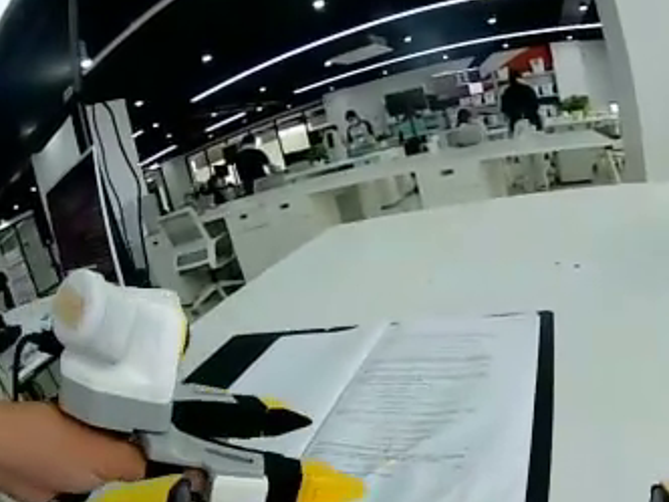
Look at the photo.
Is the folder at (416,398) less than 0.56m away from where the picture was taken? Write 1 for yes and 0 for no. 1
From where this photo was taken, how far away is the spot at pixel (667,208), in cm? I'd say 67.1cm.
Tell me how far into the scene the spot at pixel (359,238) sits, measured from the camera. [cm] Close to 107.6cm.
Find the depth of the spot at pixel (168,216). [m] I'd estimate 3.431m.
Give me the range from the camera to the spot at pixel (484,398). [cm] It's about 32.4cm away.
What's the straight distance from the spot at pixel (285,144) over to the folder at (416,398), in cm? approx 606.3cm
